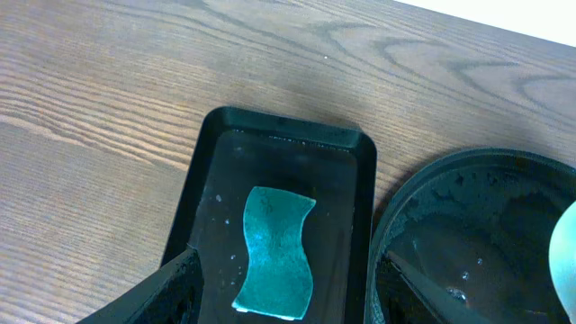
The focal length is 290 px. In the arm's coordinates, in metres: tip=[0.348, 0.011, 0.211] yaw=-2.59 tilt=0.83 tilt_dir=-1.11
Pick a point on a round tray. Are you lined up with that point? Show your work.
Round tray: at (423, 193)
Where the gripper would land, going straight down: (269, 272)
Error right in the image ~ 0.176 m
Error up in the image ~ 0.087 m
Image right, in the arm's axes = (cos(yaw), sin(yaw)) = (cos(-2.59), sin(-2.59)) = (-0.852, -0.524)
Image up, in the arm's axes = (-sin(yaw), cos(yaw)) = (0.524, -0.852)
Move = error right * image right + error up * image up = 0.176 * (-0.852, -0.524) + 0.087 * (0.524, -0.852) = (-0.104, -0.166) m
Goal = tip + move = (0.348, 0.011) + (-0.104, -0.166) = (0.244, -0.155) m
Length of the move = sqrt((-0.104)**2 + (-0.166)**2) = 0.196 m
Lined up (within 0.02 m)? 0.196 >= 0.02, so no
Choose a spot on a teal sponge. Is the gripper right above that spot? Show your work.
Teal sponge: at (274, 252)
Where the gripper would land, going straight down: (269, 272)
Error right in the image ~ 0.005 m
Error up in the image ~ 0.018 m
Image right, in the arm's axes = (cos(yaw), sin(yaw)) = (cos(-2.59), sin(-2.59)) = (-0.852, -0.524)
Image up, in the arm's axes = (-sin(yaw), cos(yaw)) = (0.524, -0.852)
Move = error right * image right + error up * image up = 0.005 * (-0.852, -0.524) + 0.018 * (0.524, -0.852) = (0.005, -0.018) m
Goal = tip + move = (0.348, 0.011) + (0.005, -0.018) = (0.353, -0.007) m
Length of the move = sqrt(0.005**2 + (-0.018)**2) = 0.019 m
Lined up (within 0.02 m)? 0.019 < 0.02, so yes
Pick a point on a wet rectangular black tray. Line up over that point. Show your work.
Wet rectangular black tray: at (211, 171)
Where the gripper would land, going straight down: (269, 272)
Error right in the image ~ -0.067 m
Error up in the image ~ 0.106 m
Image right, in the arm's axes = (cos(yaw), sin(yaw)) = (cos(-2.59), sin(-2.59)) = (-0.852, -0.524)
Image up, in the arm's axes = (-sin(yaw), cos(yaw)) = (0.524, -0.852)
Move = error right * image right + error up * image up = -0.067 * (-0.852, -0.524) + 0.106 * (0.524, -0.852) = (0.113, -0.055) m
Goal = tip + move = (0.348, 0.011) + (0.113, -0.055) = (0.461, -0.044) m
Length of the move = sqrt(0.113**2 + (-0.055)**2) = 0.126 m
Lined up already (within 0.02 m)? 0.126 >= 0.02, so no
